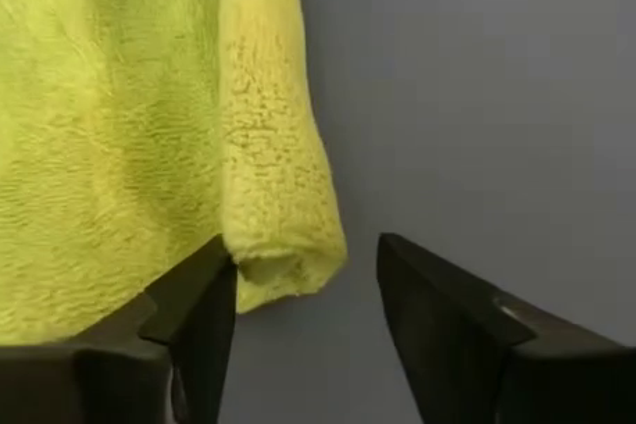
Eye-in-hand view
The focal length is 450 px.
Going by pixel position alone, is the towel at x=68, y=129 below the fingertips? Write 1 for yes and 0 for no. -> 0
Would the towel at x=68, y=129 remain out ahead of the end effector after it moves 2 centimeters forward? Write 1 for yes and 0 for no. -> 1
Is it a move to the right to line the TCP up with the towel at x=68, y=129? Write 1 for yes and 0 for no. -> 0
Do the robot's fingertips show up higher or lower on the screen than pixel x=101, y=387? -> higher
